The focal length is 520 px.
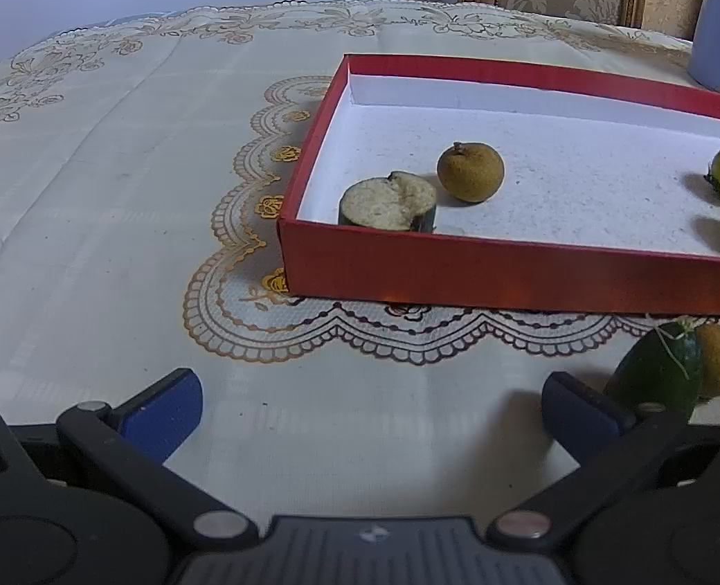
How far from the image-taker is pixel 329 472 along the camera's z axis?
13.5cm

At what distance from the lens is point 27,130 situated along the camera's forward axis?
1.029 ft

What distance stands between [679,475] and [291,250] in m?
0.13

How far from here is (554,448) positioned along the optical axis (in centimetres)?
13.8

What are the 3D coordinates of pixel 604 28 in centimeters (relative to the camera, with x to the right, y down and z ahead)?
(31.4, -33.4, 54.5)

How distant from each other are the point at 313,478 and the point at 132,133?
25.8 cm

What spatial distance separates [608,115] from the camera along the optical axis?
294mm

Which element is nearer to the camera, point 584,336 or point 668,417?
point 668,417

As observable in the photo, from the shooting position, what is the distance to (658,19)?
846 mm

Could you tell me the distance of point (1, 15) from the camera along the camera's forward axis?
27.47 inches

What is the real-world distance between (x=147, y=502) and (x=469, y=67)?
297mm

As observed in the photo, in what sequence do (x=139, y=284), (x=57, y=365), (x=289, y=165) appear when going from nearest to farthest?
(x=57, y=365)
(x=139, y=284)
(x=289, y=165)

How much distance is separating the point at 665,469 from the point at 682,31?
3.899ft

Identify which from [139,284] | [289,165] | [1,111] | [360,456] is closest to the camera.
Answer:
[360,456]

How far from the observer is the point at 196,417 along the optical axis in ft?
0.45

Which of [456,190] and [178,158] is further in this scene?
[178,158]

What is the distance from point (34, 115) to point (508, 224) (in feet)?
1.19

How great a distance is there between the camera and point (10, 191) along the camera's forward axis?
0.816 feet

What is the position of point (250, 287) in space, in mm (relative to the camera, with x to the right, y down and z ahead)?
(-41, -2, 189)

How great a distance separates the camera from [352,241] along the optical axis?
164 millimetres

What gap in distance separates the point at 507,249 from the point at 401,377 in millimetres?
52

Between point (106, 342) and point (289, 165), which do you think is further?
point (289, 165)

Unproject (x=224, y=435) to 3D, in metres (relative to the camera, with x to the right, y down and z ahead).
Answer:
(-0.039, 0.042, 0.143)
